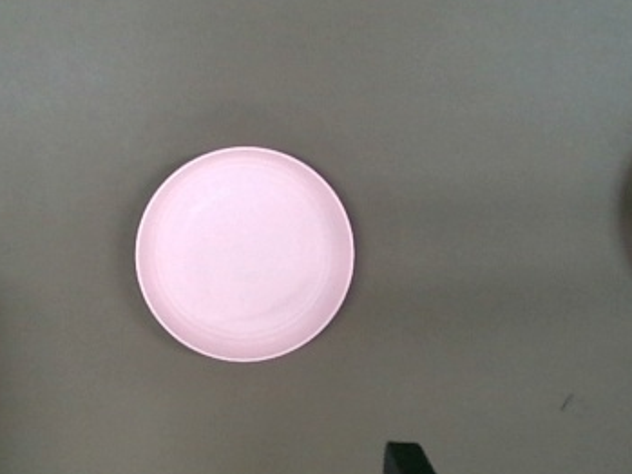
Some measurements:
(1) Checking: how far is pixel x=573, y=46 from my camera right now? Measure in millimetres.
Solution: 674 mm
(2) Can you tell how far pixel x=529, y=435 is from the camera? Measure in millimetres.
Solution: 731 mm
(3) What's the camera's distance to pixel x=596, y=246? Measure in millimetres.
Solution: 708 mm
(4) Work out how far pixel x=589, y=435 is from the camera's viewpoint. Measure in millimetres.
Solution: 739 mm
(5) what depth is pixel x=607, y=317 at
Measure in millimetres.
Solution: 721 mm
